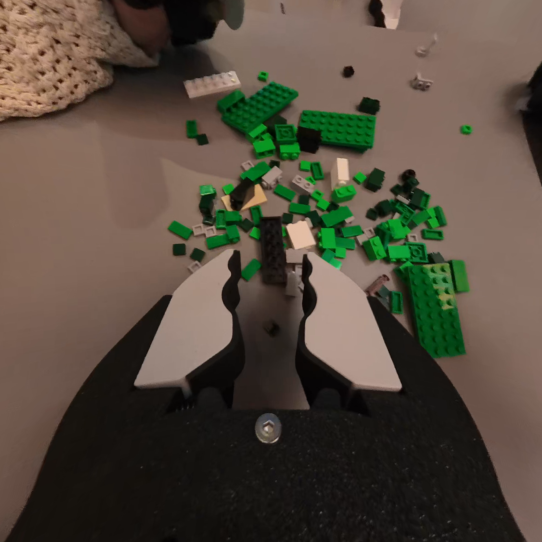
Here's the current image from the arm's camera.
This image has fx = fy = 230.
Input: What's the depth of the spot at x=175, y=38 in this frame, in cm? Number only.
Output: 20.1
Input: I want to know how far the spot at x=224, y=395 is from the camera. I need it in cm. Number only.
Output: 14.1
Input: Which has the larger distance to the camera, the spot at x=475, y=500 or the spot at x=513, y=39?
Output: spot at x=513, y=39
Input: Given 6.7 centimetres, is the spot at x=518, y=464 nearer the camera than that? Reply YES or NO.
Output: NO
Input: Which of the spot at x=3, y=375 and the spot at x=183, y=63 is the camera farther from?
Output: spot at x=183, y=63
